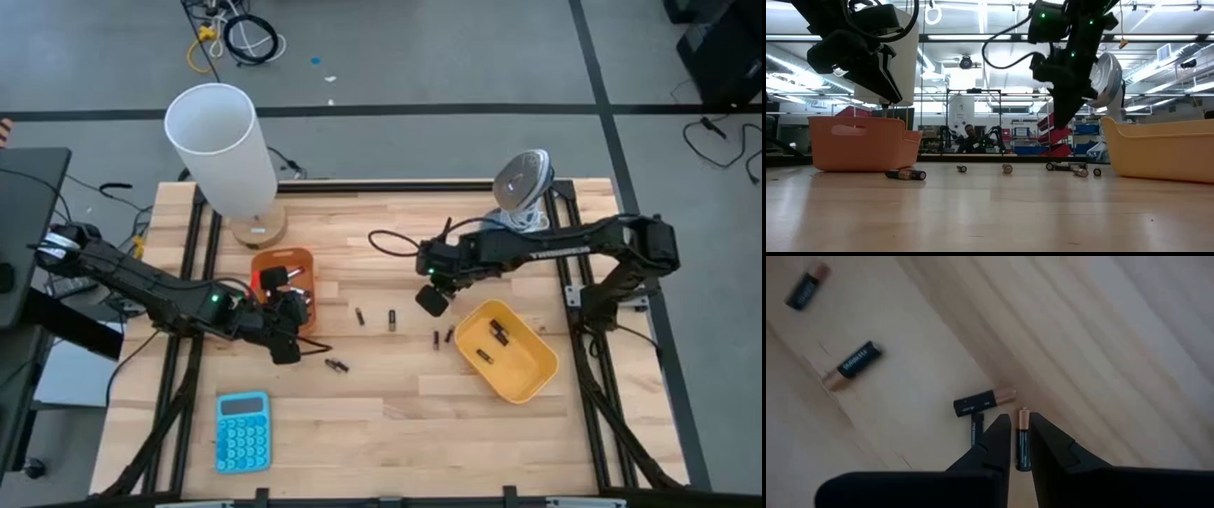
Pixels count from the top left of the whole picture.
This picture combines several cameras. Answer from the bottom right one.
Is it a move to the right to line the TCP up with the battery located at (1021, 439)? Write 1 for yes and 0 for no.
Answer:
1
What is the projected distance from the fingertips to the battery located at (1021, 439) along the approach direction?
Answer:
Roughly 5.4 centimeters ahead of the tips.
